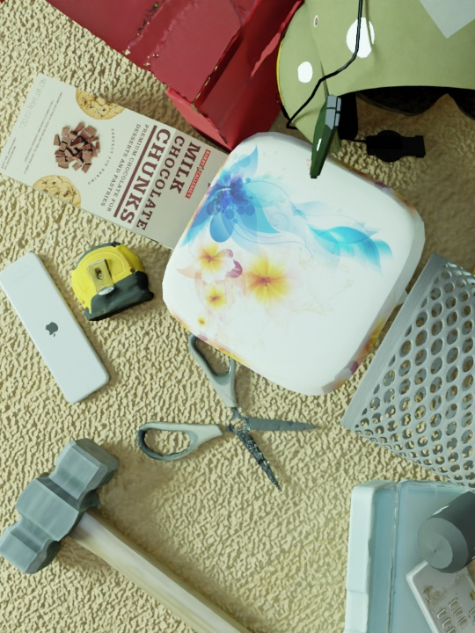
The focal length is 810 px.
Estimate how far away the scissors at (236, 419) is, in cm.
72.9
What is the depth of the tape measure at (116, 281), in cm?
73.9
